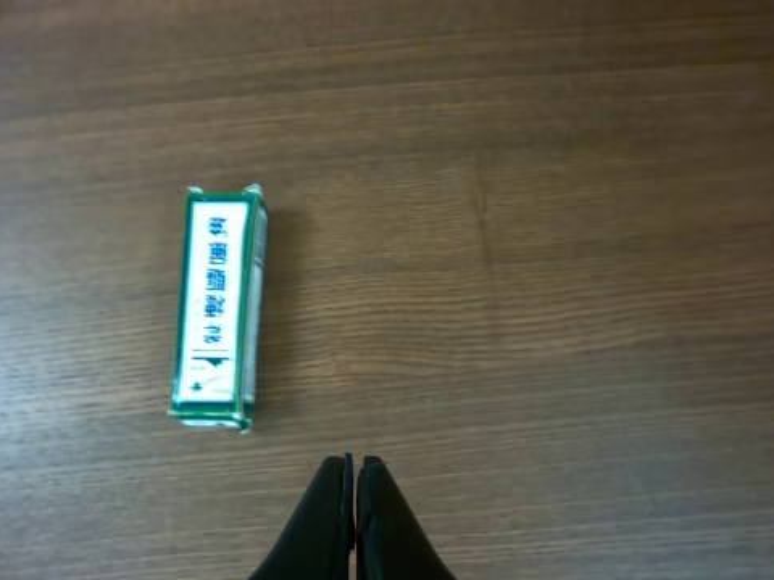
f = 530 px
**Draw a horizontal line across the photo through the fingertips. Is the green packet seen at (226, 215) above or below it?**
Above.

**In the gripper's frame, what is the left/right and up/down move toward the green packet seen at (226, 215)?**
Left 5.4 cm, then up 0.8 cm.

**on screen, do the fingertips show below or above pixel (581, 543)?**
Above.

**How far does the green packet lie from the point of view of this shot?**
21.9 cm.

